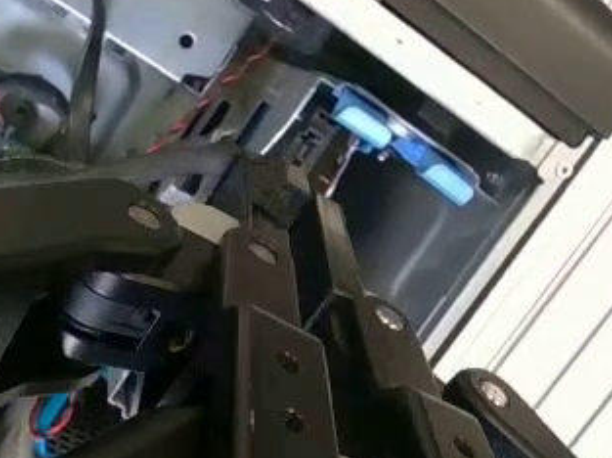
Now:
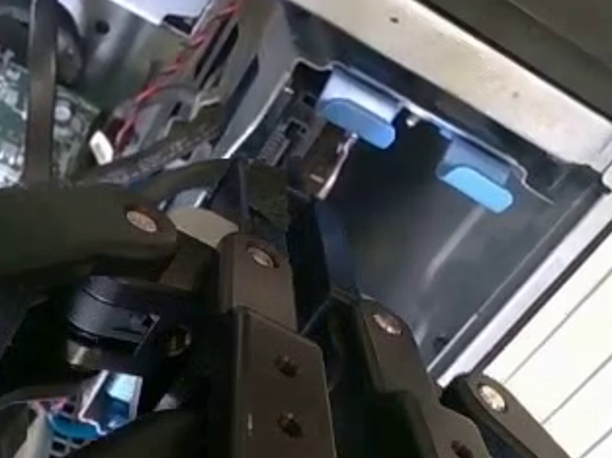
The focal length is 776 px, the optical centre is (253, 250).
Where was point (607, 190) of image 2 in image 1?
[540, 181]
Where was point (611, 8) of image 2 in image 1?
[538, 43]
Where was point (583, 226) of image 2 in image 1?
[524, 211]
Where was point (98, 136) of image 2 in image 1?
hidden
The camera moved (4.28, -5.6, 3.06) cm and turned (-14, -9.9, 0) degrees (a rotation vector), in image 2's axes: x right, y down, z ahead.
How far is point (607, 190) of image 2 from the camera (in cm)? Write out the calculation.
Same point in image 1: (540, 181)
Lens distortion: small
With the camera's turn undone = (540, 181) rotated by (14, 9.9, 0) degrees = (728, -34)
Disparity in y = -34 - 190 = -224 px
Pixels from centre = -34 - 250 = -284 px
Depth = (focal length * move down - pixels from centre * move ahead) / disparity = (776 * (-5.6) - (-284) * 3.06) / (-224) = (-4345.6 - (-869.04)) / (-224) = -3476.56 / (-224) = 15.5 cm
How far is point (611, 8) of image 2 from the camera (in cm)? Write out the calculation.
Same point in image 1: (538, 43)
Lens distortion: small
With the camera's turn undone = (538, 43) rotated by (14, 9.9, 0) degrees = (746, -211)
Disparity in y = -211 - 8 = -219 px
Pixels from centre = -211 - 250 = -461 px
Depth = (focal length * move down - pixels from centre * move ahead) / disparity = (776 * (-5.6) - (-461) * 3.06) / (-219) = (-4345.6 - (-1410.66)) / (-219) = -2934.94 / (-219) = 13.4 cm
